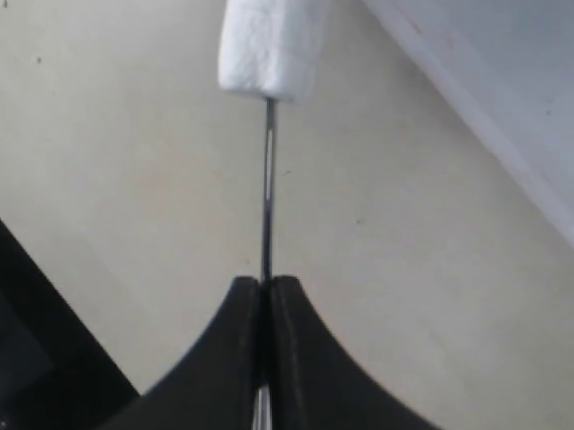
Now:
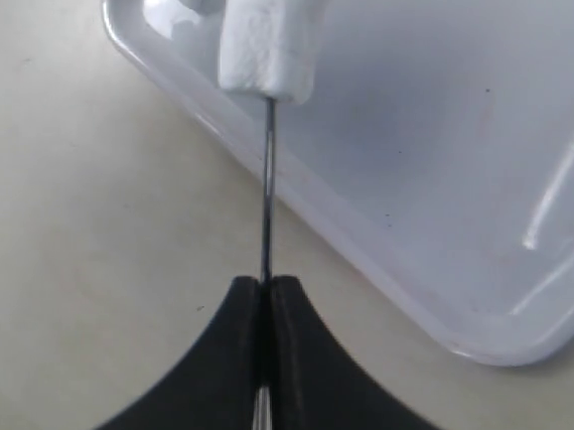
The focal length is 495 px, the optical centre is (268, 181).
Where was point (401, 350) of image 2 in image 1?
[524, 258]
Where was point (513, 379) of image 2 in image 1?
out of view
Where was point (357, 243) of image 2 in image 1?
[502, 126]
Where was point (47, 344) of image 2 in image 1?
[124, 182]
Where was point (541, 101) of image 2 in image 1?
out of view
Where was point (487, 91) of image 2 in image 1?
out of view
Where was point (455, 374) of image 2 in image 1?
out of view
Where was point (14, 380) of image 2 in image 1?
[88, 210]
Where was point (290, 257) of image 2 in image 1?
[409, 132]
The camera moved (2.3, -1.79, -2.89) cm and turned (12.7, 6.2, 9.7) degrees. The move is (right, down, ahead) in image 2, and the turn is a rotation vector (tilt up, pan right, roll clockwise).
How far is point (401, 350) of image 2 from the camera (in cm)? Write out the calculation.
Same point in image 1: (524, 258)
Lens distortion: small
Without the rotation = (524, 258) rotated by (-12.7, -6.2, -9.7) degrees = (489, 328)
Shift in x = 489 - 401 = 88 px
Pixels from centre = 489 - 268 = 221 px
Depth = (focal length * move right - pixels from centre * move ahead) / shift = (495 * 2.3 - 221 * (-2.89)) / 88 = (1138.5 - (-638.69)) / 88 = 1777.19 / 88 = 20.2 cm
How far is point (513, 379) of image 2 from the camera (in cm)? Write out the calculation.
Same point in image 1: out of view, so can't triangulate
Depth ≈ 19.3 cm
